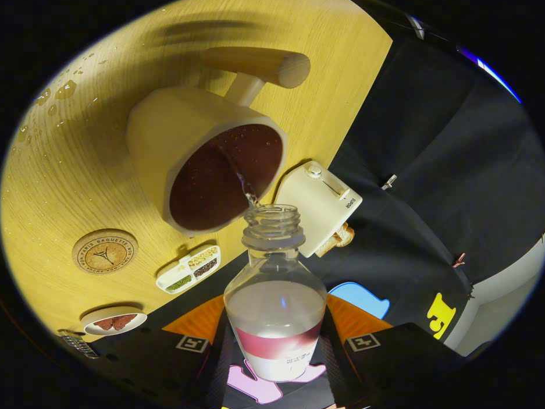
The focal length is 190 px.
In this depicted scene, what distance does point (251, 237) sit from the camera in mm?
98

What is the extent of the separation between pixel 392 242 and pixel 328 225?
0.66 metres

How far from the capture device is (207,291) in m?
0.54

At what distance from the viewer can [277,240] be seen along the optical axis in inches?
3.70

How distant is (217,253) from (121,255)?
8.59 inches

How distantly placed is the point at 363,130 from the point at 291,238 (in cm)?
107.2

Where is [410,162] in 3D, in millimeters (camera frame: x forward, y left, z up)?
(800, -736, 273)

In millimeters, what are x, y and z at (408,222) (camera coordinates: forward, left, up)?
(861, -756, -106)

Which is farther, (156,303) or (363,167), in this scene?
(363,167)

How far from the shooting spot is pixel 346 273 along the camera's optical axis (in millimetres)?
660

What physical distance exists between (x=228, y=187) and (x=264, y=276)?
0.07 metres

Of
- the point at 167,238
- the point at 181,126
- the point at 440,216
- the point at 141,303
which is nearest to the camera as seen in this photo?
the point at 181,126

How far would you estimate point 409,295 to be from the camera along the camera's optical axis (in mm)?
619

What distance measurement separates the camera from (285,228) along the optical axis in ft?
0.32

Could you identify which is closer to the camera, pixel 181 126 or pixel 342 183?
pixel 181 126

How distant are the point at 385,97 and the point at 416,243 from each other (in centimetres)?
91.9

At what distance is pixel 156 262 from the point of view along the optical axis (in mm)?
260

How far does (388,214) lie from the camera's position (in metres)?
0.87

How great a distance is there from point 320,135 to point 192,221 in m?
0.38

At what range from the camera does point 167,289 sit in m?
0.30

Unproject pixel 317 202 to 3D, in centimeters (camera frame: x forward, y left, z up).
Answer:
(35.4, -8.6, 0.4)

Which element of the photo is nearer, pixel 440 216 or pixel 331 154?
pixel 331 154

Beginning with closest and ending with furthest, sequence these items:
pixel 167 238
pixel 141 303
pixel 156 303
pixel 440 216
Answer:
pixel 167 238, pixel 141 303, pixel 156 303, pixel 440 216
